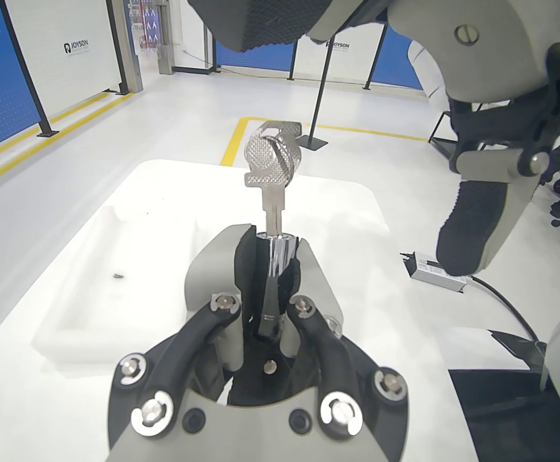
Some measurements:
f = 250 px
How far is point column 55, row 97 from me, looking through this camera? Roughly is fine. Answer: The camera is 2080 mm from point column 55, row 97.
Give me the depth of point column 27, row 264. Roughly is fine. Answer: Around 1009 mm.
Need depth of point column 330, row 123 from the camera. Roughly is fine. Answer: That's 3077 mm.
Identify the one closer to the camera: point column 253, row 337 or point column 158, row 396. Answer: Point column 158, row 396 is closest.
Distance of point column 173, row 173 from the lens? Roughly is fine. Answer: Estimated at 600 mm.
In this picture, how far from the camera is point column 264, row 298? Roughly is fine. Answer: Its depth is about 105 mm.
